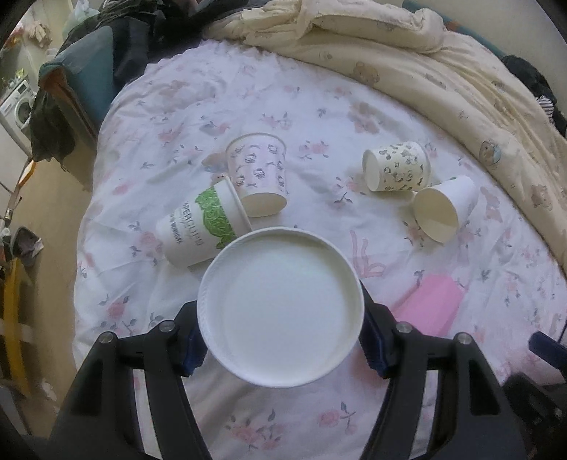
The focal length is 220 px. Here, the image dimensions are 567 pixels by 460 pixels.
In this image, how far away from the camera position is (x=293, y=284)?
6.9 cm

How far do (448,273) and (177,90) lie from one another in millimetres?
559

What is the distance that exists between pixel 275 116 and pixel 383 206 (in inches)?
8.43

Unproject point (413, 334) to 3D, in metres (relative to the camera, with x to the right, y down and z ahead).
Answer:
(0.047, 0.038, 0.064)

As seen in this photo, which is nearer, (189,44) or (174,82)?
(174,82)

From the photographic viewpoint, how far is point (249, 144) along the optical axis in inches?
8.47

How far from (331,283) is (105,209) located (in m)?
0.275

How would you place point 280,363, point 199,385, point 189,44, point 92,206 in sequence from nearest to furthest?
point 280,363 → point 199,385 → point 92,206 → point 189,44

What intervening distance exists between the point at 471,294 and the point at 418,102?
33.7 centimetres

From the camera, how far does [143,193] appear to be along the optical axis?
0.234 meters

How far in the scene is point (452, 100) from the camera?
27.5 cm

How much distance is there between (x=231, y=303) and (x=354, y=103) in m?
0.399

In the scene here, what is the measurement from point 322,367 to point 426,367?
33mm

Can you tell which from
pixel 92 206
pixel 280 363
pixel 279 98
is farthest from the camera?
pixel 279 98

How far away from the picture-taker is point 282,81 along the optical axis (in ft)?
1.211

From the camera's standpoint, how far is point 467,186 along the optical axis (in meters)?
0.205

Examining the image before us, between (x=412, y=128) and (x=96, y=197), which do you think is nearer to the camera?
(x=96, y=197)

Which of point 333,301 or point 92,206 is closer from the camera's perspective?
point 333,301

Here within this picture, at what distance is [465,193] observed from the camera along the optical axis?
0.200 meters

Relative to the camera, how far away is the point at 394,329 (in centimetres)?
7.0

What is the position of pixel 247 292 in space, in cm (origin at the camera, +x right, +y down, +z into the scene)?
(-1.1, 1.9, 6.7)

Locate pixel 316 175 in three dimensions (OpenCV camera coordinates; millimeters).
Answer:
(41, -68, 273)

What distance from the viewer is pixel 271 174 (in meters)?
0.209
